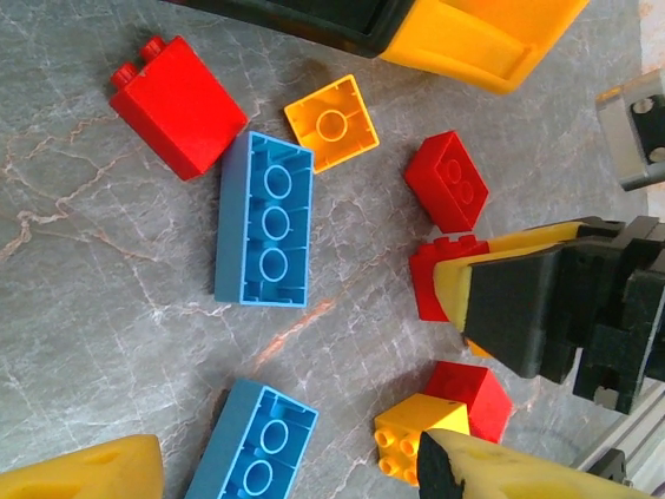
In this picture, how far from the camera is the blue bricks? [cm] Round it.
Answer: 18 cm.
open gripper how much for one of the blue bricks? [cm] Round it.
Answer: 4 cm.
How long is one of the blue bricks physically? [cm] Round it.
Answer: 6 cm.
